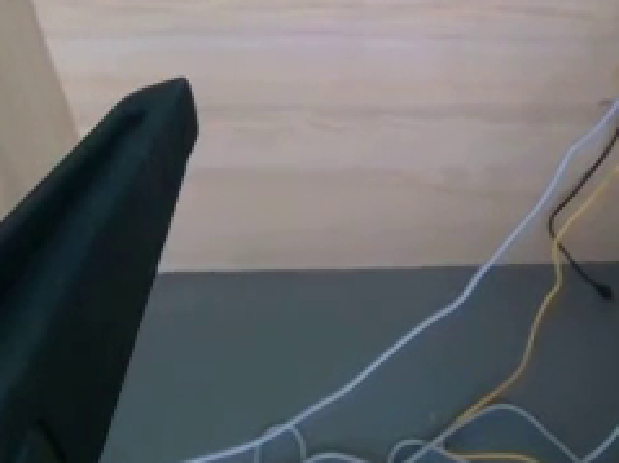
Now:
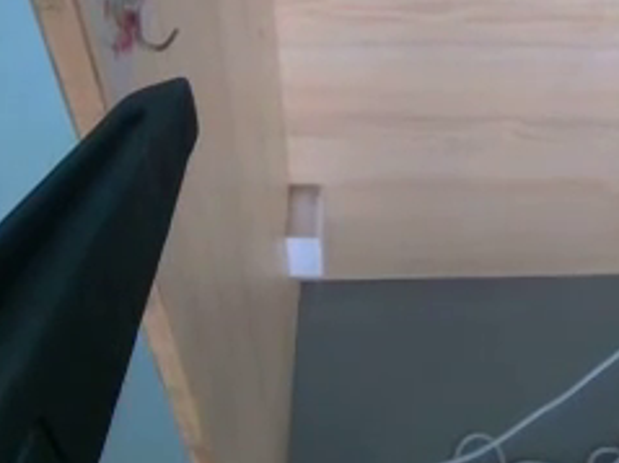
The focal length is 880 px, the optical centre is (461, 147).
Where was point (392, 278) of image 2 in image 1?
[222, 267]
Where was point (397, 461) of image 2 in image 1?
[195, 447]
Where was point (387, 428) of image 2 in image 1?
[191, 414]
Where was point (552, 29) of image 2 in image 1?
[318, 16]
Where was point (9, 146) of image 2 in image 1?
out of view
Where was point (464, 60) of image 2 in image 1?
[237, 47]
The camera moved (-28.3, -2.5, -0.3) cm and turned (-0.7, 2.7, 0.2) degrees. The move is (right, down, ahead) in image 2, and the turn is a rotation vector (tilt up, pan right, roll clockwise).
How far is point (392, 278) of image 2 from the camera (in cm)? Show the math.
In image 1: (222, 267)
Lens distortion: small
With the camera's turn undone = (222, 267) rotated by (0.7, -2.7, -0.2) degrees = (178, 259)
Parallax in x = 178 - 392 = -214 px
Pixels from centre = 178 - 461 = -283 px
Depth = (focal length * move right - pixels from centre * move ahead) / parallax = (880 * (-28.3) - (-283) * (-0.3)) / (-214) = (-24904 - 84.9) / (-214) = -24988.9 / (-214) = 116.8 cm
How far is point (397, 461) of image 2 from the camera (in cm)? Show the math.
In image 1: (195, 447)
Lens distortion: small
With the camera's turn undone = (195, 447) rotated by (0.7, -2.7, -0.2) degrees = (151, 441)
Parallax in x = 151 - 397 = -246 px
Pixels from centre = 151 - 461 = -310 px
Depth = (focal length * move right - pixels from centre * move ahead) / parallax = (880 * (-28.3) - (-310) * (-0.3)) / (-246) = (-24904 - 93) / (-246) = -24997 / (-246) = 101.6 cm
